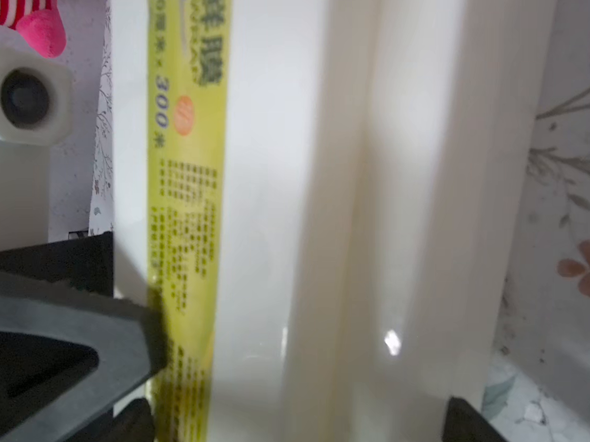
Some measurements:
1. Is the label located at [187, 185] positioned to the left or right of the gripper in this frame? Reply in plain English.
Pretty sure it's left.
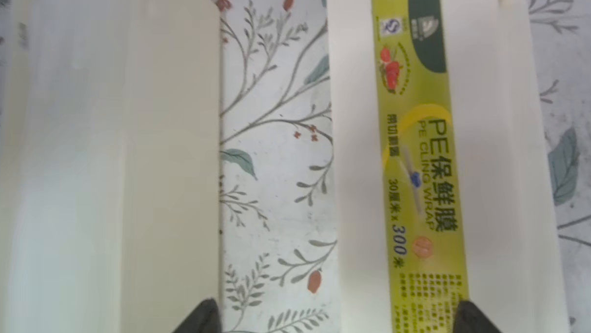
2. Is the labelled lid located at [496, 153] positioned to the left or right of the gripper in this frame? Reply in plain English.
Pretty sure it's right.
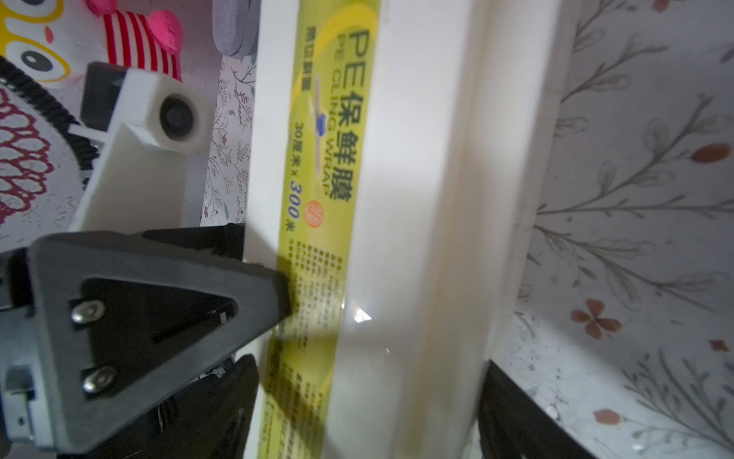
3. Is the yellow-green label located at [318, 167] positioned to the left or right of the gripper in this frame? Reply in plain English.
Pretty sure it's left.
